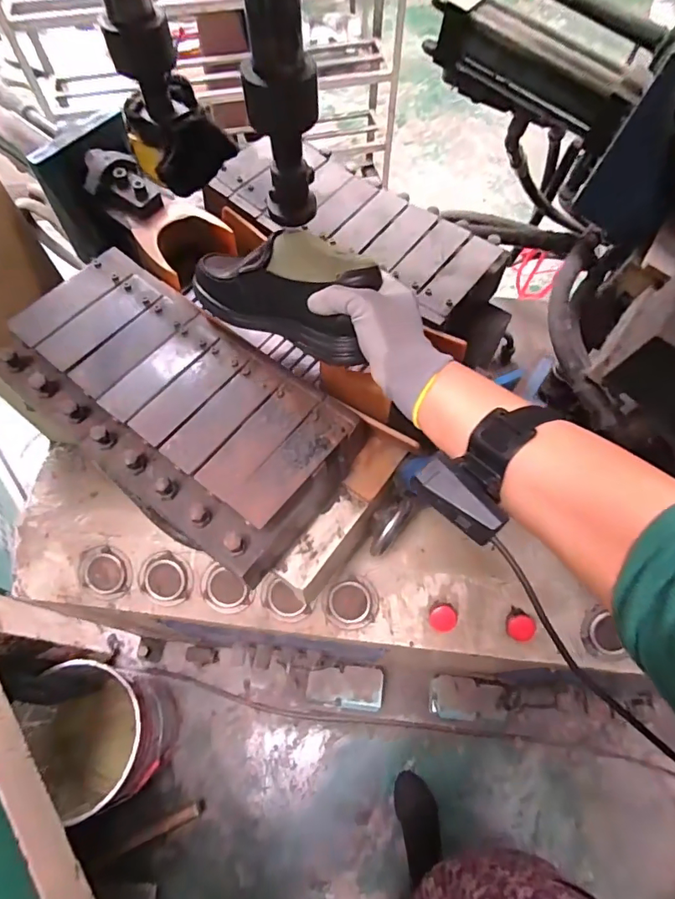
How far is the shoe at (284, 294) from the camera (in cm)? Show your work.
Opposite edges: (192, 287), (363, 357)
Actual span across the line of sight ≈ 19.5 cm
Apparent span = √((363 − 192)² + (357 − 287)²) = 185 px
Focal length ≈ 480 px
Depth = focal length × actual span ÷ apparent span = 480 × 19.5 ÷ 185 = 50.6 cm
